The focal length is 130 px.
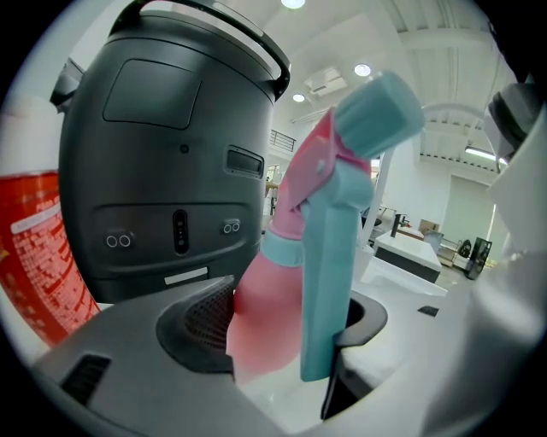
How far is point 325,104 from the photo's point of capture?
14.047 ft

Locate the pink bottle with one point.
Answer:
[261, 321]

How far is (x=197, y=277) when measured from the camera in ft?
0.871

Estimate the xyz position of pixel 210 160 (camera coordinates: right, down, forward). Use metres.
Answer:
(-0.128, -0.116, 0.233)

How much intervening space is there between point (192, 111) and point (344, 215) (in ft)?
0.953

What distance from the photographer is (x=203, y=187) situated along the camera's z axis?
239mm

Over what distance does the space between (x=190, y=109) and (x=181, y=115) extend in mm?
20

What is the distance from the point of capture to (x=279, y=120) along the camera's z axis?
5415 millimetres

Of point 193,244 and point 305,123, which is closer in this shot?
point 193,244

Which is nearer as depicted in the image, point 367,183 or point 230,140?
point 367,183

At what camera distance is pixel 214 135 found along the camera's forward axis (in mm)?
221

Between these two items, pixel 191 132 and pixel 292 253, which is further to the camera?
pixel 191 132

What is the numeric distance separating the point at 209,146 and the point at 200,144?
0.019 meters

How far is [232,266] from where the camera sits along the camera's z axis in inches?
13.51

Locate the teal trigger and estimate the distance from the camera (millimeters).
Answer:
(329, 255), 52 millimeters

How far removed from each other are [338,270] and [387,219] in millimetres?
4378

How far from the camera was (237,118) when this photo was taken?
0.804 ft

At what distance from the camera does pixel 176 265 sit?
225 mm

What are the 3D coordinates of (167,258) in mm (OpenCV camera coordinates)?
(-214, 83, 211)

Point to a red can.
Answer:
[38,255]
